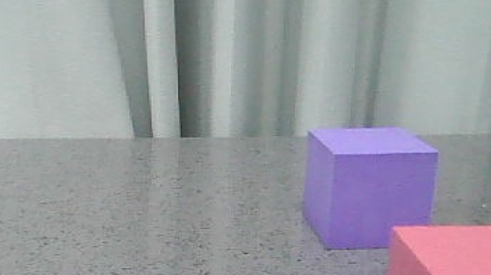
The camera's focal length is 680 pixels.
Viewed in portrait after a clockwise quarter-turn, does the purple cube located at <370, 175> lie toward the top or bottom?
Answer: bottom
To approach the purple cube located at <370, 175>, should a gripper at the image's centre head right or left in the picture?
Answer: right
